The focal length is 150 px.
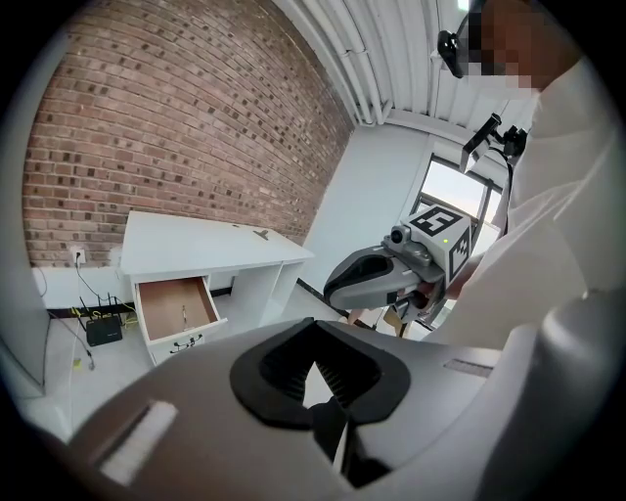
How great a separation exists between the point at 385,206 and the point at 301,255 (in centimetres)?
127.8

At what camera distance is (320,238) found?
2146 millimetres

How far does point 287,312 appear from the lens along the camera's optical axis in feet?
5.138

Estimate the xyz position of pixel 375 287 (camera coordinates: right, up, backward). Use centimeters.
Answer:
(6.7, -4.1, -14.9)

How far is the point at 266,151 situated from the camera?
1.084 meters

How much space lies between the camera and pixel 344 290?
15.6 centimetres

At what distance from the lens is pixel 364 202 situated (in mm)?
1837

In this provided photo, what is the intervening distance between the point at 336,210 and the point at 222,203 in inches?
57.26

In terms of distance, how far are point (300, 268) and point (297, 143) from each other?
122.6 centimetres

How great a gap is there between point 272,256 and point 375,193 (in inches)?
61.93

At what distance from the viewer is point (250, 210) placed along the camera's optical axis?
4.133 feet

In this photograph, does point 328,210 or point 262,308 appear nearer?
point 262,308

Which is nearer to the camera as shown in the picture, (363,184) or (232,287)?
(232,287)

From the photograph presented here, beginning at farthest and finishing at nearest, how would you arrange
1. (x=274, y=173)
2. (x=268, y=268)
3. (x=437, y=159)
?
1. (x=437, y=159)
2. (x=274, y=173)
3. (x=268, y=268)

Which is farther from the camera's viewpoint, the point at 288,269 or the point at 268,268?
the point at 288,269

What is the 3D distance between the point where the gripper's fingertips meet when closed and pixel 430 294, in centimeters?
14.7

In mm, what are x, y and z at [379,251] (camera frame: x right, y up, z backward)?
(94, -5, -200)

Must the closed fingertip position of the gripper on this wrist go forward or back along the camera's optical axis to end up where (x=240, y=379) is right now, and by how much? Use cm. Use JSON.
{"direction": "back", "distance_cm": 6.9}

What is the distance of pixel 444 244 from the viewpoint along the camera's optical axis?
129 millimetres

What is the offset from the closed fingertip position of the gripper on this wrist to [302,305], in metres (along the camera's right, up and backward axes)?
(-0.134, -0.678, -1.704)

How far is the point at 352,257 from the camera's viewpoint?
0.208 m

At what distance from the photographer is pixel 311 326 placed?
4.01 inches

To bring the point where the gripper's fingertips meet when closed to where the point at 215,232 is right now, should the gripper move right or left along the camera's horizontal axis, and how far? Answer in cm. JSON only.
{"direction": "left", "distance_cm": 60.9}

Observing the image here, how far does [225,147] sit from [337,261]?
1769 millimetres

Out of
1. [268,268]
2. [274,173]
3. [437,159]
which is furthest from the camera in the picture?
[437,159]

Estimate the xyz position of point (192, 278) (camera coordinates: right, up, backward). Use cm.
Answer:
(-61.5, -15.3, -62.7)

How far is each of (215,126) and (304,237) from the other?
67.83 inches
